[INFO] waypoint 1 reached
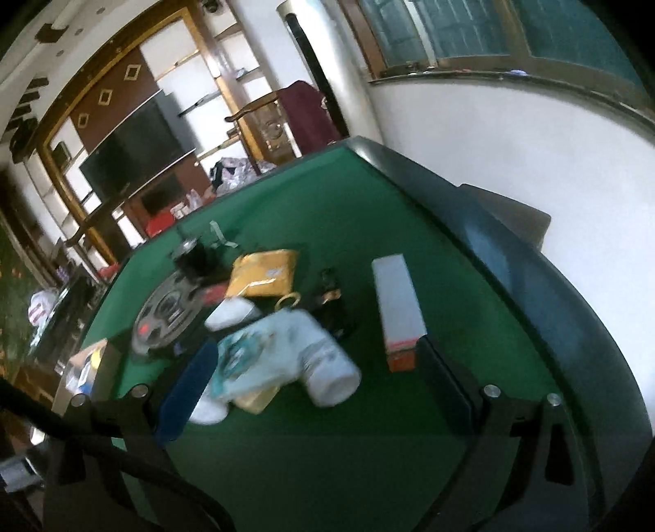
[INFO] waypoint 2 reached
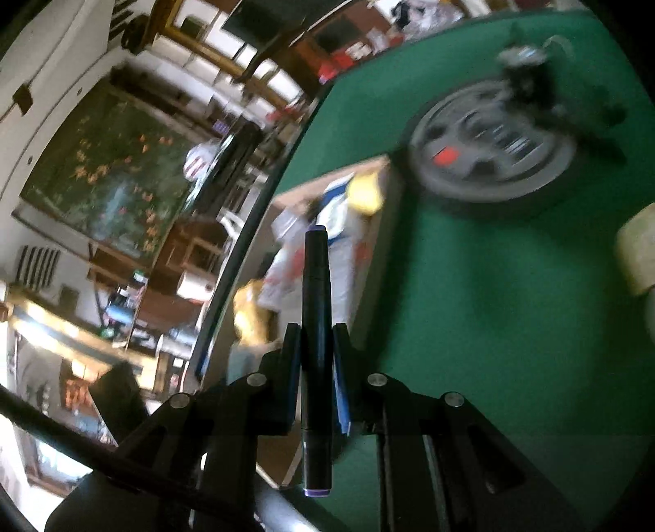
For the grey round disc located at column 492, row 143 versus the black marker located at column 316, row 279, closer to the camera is the black marker.
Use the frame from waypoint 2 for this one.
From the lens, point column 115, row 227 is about 204 cm away.
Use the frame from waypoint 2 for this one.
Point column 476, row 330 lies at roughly 13 cm from the camera.
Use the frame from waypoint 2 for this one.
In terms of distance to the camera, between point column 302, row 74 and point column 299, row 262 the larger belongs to point column 302, row 74.
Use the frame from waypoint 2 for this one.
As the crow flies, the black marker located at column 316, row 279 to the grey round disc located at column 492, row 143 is 20 cm.
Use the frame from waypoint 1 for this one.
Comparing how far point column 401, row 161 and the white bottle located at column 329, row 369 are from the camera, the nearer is the white bottle located at column 329, row 369.
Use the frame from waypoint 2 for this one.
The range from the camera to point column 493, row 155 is 16 cm.
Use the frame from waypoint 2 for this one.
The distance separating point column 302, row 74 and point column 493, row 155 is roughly 89 cm.
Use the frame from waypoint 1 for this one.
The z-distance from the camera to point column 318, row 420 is 15 cm.
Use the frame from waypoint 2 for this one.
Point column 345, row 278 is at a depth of 19 cm.
